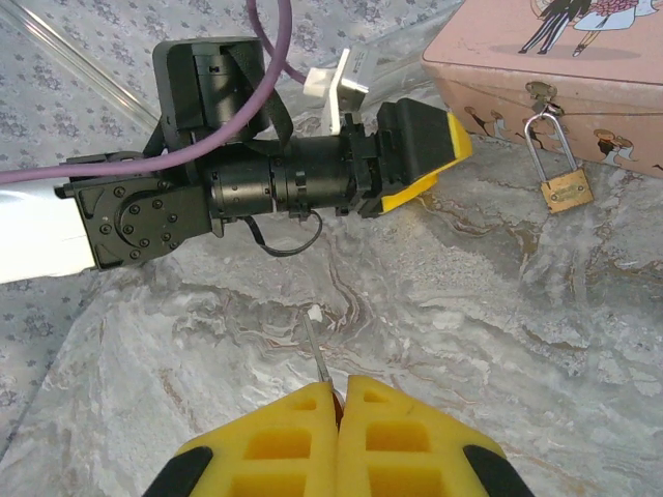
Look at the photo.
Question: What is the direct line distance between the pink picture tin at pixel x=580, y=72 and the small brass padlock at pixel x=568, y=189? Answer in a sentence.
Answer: Measured in 3D, the distance from the pink picture tin at pixel x=580, y=72 to the small brass padlock at pixel x=568, y=189 is 3.1 in.

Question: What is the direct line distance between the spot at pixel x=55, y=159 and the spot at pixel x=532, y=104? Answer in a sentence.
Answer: Measured in 3D, the distance from the spot at pixel x=55, y=159 to the spot at pixel x=532, y=104 is 31.4 in.

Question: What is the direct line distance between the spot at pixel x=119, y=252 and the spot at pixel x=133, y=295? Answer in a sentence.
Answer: Measured in 3D, the distance from the spot at pixel x=119, y=252 to the spot at pixel x=133, y=295 is 16.2 in.

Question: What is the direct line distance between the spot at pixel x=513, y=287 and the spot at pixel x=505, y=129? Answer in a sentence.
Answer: Measured in 3D, the distance from the spot at pixel x=513, y=287 to the spot at pixel x=505, y=129 is 5.7 in.

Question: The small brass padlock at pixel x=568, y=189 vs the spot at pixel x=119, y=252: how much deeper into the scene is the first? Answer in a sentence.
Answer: Taking the spot at pixel x=119, y=252 as the reference, the small brass padlock at pixel x=568, y=189 is farther away by 1.6 in.

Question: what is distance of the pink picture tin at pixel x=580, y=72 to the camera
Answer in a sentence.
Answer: From the lens, the pink picture tin at pixel x=580, y=72 is about 9.9 in away.

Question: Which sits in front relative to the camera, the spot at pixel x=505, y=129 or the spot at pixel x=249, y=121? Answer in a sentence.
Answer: Comparing the spot at pixel x=505, y=129 and the spot at pixel x=249, y=121, the smaller distance from the camera belongs to the spot at pixel x=249, y=121.

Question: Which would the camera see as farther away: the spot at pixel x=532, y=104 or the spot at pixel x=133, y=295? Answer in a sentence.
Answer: Of the spot at pixel x=532, y=104 and the spot at pixel x=133, y=295, the more distant from the viewpoint is the spot at pixel x=133, y=295.

